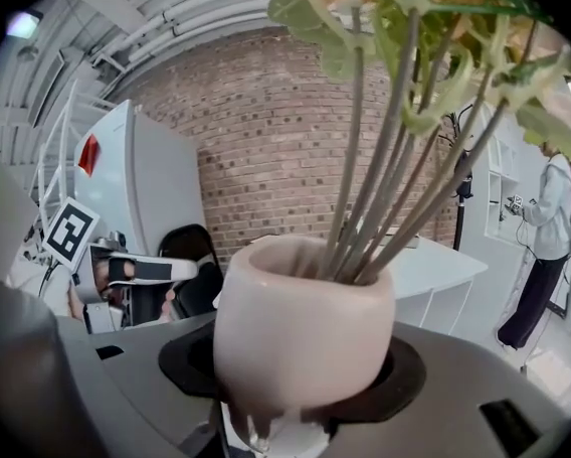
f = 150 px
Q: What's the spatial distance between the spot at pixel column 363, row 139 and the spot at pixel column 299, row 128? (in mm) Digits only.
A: 424
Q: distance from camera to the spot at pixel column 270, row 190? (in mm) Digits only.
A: 952
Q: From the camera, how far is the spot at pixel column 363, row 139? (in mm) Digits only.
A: 862
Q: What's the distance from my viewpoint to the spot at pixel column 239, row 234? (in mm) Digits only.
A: 1015
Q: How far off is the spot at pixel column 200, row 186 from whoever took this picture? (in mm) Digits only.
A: 957
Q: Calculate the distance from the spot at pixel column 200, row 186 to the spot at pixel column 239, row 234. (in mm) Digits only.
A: 431
